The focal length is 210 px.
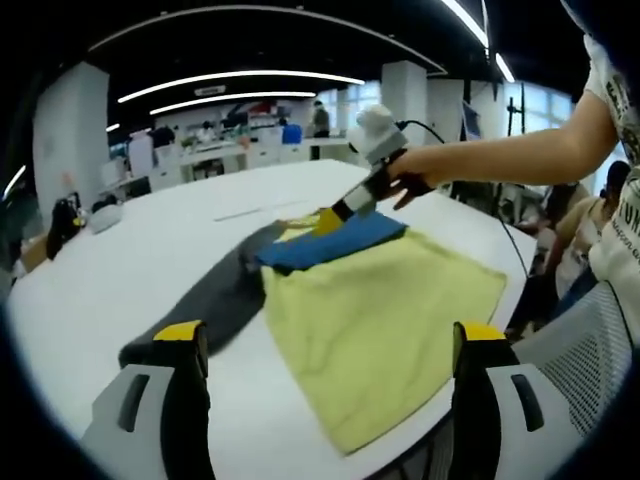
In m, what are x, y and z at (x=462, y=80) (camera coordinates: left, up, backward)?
(-2.868, 3.333, -2.924)

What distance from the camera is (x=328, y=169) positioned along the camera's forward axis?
3.368 feet

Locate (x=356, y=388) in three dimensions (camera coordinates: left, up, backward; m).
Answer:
(-0.027, -0.147, -0.165)

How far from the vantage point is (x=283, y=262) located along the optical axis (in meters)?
0.338

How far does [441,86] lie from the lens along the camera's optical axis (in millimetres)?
3393

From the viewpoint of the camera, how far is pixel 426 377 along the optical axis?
0.167 m

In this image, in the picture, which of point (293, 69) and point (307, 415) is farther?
point (293, 69)

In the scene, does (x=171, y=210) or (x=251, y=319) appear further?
(x=171, y=210)

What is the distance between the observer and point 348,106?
5024mm

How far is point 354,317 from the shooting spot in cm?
24.7

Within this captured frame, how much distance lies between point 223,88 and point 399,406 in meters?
6.346

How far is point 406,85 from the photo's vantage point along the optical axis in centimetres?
326.0

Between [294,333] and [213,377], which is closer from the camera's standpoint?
[213,377]

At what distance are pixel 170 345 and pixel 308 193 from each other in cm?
63.9

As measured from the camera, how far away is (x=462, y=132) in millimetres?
689

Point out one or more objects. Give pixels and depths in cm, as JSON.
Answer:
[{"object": "dark grey sleeve", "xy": [215, 300], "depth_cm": 25.8}, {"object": "white table", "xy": [150, 240], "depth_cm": 40.6}, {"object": "blue sleeve", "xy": [335, 243], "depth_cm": 39.0}, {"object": "garment", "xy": [385, 321], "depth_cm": 24.0}]

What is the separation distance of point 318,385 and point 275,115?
6.222 metres
